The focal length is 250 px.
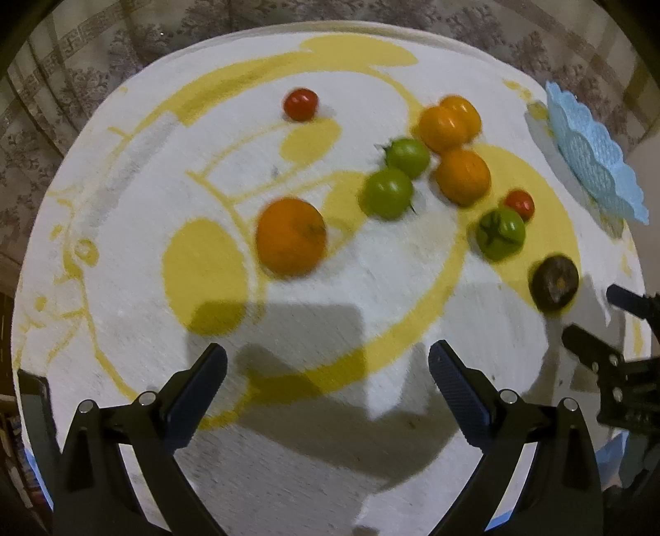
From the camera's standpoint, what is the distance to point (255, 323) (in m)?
0.125

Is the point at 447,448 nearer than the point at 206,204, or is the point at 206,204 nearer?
the point at 447,448

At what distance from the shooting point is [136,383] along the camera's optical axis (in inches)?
4.21

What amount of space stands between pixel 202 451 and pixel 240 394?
0.045 metres

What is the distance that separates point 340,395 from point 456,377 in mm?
60

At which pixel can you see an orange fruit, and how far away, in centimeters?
[463,177], 13.9 centimeters

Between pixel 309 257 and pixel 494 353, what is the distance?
12.5 centimetres

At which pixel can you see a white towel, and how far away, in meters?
(136, 173), 0.147 meters

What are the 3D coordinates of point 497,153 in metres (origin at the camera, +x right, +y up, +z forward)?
(0.154, 0.108, 0.174)

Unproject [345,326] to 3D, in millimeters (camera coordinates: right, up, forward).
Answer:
(9, -28, 128)

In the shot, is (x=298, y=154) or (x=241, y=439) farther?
(x=298, y=154)

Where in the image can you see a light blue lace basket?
(594, 161)

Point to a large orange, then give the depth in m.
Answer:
(291, 236), 0.117 m

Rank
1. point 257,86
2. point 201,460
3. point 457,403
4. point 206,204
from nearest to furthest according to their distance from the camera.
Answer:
point 457,403 → point 201,460 → point 206,204 → point 257,86

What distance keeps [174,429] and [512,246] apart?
0.190 meters

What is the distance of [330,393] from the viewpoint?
0.117m

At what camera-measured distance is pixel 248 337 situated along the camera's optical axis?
0.123 metres

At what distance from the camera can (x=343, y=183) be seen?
15.4 cm

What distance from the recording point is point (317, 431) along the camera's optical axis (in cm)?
11.0

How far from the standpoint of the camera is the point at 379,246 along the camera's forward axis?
0.467ft

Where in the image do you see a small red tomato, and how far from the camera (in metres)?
(300, 104), 0.159 metres

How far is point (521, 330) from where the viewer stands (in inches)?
5.13

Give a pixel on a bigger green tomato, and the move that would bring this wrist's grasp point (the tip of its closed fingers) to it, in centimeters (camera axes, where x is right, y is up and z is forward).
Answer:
[500, 233], offset (10.6, 5.8, -0.3)
